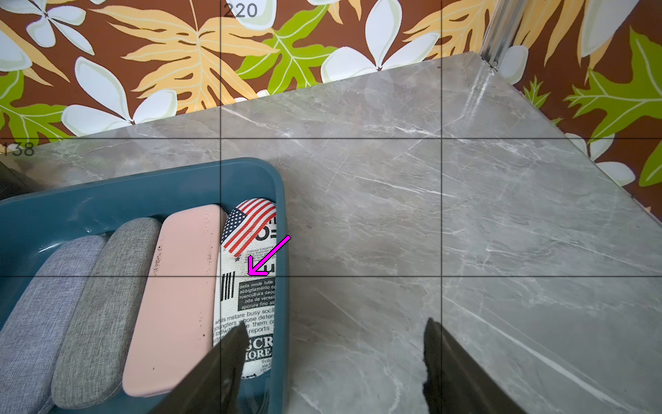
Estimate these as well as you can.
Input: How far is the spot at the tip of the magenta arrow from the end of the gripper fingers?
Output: About 0.143 metres
